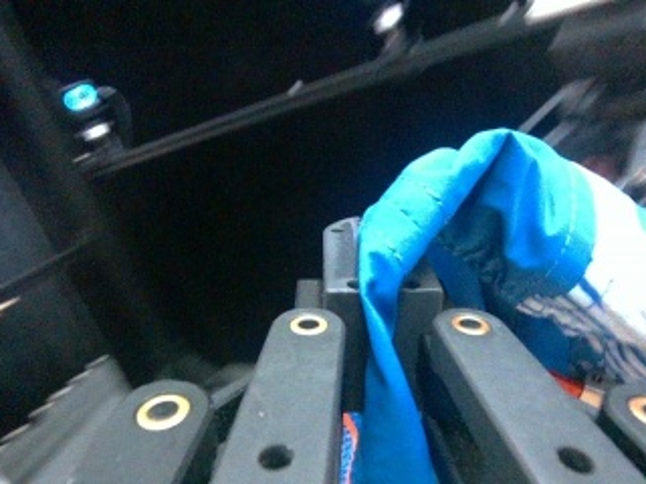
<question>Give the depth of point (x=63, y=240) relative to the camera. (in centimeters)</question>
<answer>130.0</answer>
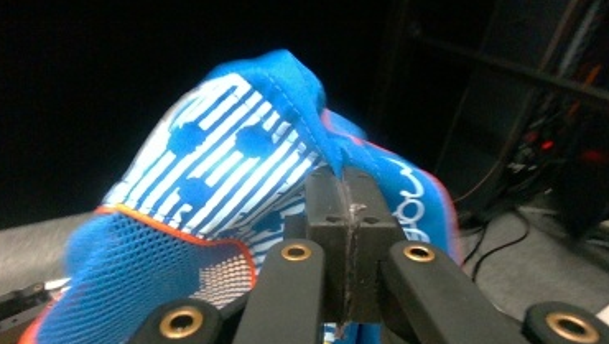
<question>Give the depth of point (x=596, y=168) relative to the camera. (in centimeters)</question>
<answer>142.4</answer>
